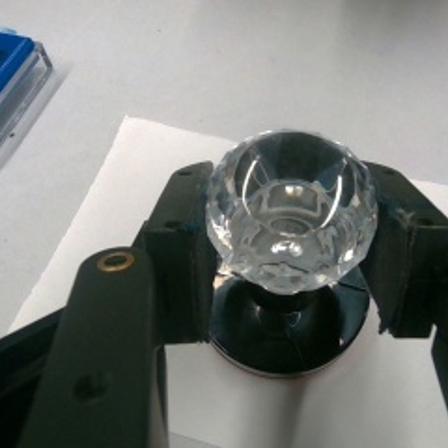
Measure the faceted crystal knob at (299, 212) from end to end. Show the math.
Actual span ~ 3.5 cm
Edge pixels: (208, 212), (376, 212)
Span in the image = 376 - 208 = 168 px
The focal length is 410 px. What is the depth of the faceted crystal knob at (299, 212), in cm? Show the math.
Distance from the camera = focal length * actual span / span in the image = 410 * 3.5 / 168 = 8.5 cm
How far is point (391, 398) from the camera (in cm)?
12.1
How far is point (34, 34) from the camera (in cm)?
19.3
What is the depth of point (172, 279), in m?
0.081
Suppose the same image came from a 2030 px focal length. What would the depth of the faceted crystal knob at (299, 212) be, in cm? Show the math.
Distance from the camera = focal length * actual span / span in the image = 2030 * 3.5 / 168 = 42.3 cm
